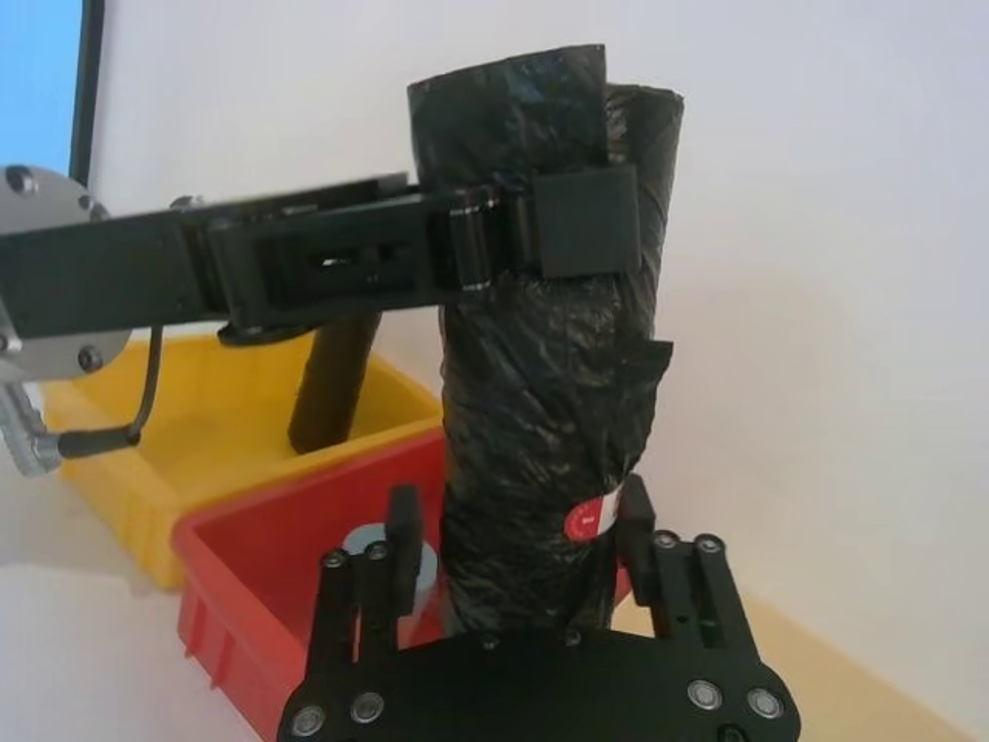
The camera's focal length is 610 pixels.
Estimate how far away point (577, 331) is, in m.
0.12
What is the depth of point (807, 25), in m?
0.32
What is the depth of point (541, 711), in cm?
10.1
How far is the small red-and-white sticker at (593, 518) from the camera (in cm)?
15.8
